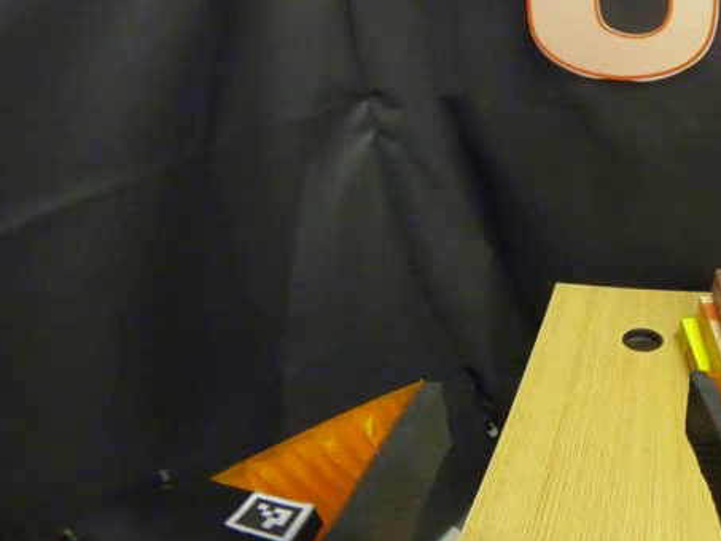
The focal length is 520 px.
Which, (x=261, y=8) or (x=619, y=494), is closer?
(x=619, y=494)

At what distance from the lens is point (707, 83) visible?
56.6cm

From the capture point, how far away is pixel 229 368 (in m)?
0.722

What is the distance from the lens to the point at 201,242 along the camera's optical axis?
64.9 cm

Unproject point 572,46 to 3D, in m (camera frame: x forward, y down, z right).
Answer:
(0.647, -0.375, 0.298)

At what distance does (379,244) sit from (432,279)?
0.140 m

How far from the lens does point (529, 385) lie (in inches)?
24.82

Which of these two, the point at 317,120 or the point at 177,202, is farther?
the point at 317,120

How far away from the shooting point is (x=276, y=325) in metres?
0.773

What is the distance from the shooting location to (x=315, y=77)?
71.4cm

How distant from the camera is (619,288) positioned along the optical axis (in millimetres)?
836

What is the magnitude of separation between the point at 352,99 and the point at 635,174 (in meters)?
0.472

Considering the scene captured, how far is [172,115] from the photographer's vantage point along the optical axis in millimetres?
564

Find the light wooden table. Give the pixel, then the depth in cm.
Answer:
(576, 535), 40.5 cm

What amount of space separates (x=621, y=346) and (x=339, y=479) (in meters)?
0.668

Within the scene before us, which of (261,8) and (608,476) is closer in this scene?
(608,476)

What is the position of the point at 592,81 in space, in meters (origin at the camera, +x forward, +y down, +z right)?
(0.661, -0.318, 0.337)

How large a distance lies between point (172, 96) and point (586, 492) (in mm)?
655
